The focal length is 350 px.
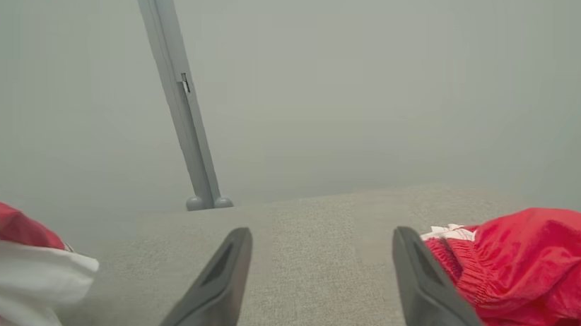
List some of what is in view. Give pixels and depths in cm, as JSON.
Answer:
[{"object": "garment", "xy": [0, 291], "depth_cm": 20.6}]

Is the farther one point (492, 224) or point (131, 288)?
point (131, 288)

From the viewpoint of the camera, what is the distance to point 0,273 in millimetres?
204

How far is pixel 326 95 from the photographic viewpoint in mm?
688

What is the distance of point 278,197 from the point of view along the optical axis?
0.773 metres

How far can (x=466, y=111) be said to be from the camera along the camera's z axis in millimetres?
695

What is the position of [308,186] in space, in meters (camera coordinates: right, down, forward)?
(0.039, 0.053, 0.762)

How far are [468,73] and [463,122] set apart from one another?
0.319 feet

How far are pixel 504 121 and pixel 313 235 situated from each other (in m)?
0.556

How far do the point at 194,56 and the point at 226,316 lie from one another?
649 millimetres

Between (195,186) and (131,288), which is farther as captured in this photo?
(195,186)

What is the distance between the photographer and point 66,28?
66.2 centimetres

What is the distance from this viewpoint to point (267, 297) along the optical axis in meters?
0.287

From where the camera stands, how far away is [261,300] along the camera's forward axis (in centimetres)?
28.3

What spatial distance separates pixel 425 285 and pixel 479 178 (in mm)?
772

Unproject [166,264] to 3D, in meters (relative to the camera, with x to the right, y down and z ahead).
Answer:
(-0.125, 0.103, 0.348)

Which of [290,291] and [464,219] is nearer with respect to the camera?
[290,291]

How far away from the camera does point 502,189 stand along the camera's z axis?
0.756m
